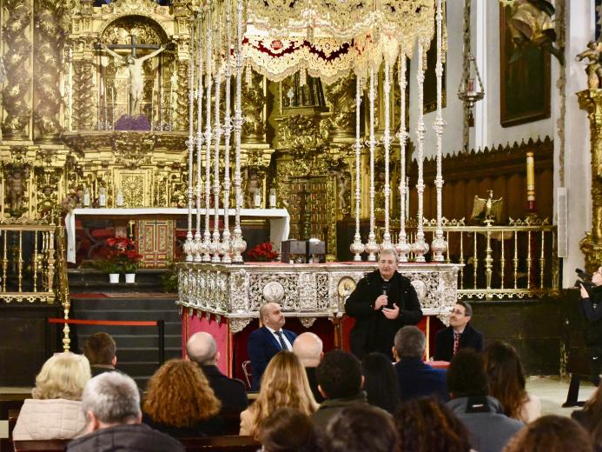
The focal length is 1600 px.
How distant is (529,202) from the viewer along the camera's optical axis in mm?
22207

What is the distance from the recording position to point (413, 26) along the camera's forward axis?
18.1 m

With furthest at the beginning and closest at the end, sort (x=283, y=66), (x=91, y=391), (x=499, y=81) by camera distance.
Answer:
(x=499, y=81), (x=283, y=66), (x=91, y=391)

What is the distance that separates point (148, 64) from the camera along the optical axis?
30.7 meters

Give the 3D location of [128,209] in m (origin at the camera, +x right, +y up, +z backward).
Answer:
(-2.93, 0.29, -27.09)

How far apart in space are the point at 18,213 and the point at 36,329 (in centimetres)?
840

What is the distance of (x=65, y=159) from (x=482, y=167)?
840 centimetres

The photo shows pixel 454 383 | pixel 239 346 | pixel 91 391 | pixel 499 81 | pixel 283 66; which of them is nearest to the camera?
pixel 91 391

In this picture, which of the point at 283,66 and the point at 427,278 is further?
the point at 283,66

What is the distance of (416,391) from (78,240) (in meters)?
19.2

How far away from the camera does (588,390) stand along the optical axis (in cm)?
1928

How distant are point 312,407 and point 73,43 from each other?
22485 millimetres

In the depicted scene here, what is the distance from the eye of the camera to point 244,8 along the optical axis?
17.4m

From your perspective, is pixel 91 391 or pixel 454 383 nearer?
pixel 91 391

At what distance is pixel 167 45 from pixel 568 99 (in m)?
11.0

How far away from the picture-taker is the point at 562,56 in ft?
71.5

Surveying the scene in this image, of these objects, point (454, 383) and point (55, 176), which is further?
point (55, 176)

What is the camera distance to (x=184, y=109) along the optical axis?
1197 inches

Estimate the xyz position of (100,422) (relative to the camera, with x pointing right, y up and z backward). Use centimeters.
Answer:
(-82, -80, -656)

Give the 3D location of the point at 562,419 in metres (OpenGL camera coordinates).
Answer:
(0.90, -0.66, -5.49)

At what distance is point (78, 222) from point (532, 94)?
8.72 meters

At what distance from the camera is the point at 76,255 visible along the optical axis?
28.4 metres

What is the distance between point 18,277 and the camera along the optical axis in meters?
21.9
